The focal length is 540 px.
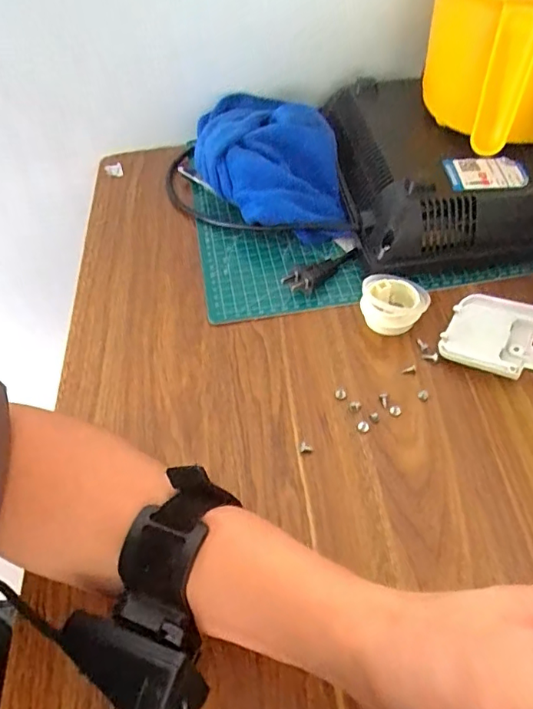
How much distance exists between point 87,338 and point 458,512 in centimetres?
30.0

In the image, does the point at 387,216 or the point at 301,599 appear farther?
the point at 387,216

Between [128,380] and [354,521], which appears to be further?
[128,380]

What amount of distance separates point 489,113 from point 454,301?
0.15 m

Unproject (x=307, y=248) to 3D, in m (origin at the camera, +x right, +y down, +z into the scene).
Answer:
(0.037, -0.094, 0.477)

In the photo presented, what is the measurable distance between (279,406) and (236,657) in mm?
160

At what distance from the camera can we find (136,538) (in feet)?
0.81

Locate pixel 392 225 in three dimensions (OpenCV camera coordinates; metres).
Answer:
(0.104, -0.105, 0.440)

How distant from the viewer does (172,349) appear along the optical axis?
415 mm

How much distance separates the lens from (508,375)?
39.0cm

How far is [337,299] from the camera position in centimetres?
45.3

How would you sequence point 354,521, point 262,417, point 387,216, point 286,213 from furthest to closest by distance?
point 286,213, point 387,216, point 262,417, point 354,521

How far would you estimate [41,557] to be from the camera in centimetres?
27.6

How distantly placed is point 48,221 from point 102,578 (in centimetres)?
65.9

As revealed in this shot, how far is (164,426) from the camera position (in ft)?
1.28

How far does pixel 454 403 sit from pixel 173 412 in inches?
7.94

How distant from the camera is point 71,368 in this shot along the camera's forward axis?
1.371ft

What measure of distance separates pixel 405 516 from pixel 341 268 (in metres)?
0.23

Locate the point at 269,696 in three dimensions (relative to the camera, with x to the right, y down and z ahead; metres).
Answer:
(0.001, 0.174, 0.274)

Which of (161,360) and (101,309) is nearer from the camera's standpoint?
(161,360)

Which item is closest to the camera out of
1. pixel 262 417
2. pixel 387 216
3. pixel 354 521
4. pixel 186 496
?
pixel 186 496

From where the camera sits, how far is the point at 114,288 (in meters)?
0.47

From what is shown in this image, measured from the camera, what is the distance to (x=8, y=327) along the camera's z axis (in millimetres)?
952
